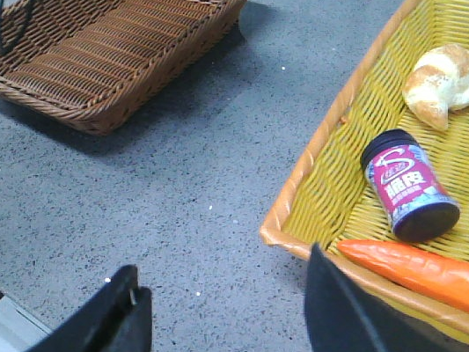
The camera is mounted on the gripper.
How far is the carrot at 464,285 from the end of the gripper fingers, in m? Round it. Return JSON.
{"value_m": 0.22}
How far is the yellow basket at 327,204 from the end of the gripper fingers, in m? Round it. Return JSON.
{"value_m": 0.23}
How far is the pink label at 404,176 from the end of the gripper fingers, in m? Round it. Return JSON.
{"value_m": 0.25}
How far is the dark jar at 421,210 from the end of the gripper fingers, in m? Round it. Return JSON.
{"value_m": 0.23}
